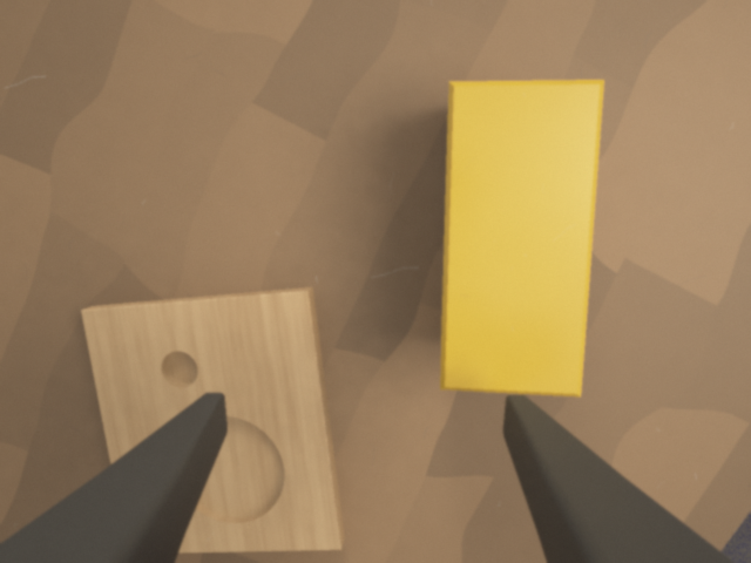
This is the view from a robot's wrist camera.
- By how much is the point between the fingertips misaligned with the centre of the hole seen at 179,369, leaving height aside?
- Approx. 90 millimeters.
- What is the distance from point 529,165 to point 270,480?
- Approx. 171 millimeters.
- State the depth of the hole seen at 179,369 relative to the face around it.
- Approx. 6 millimeters.
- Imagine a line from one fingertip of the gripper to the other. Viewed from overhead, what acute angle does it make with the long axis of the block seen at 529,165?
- Approx. 90 degrees.
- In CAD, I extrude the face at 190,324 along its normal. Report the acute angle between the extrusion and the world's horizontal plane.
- Approx. 90 degrees.
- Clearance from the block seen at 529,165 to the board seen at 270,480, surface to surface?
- Approx. 50 millimeters.
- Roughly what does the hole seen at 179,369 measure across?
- Approx. 16 millimeters.
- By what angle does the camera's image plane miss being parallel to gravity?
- Approx. 78 degrees.
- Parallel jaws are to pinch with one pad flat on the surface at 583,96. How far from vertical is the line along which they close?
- Approx. 0 degrees.
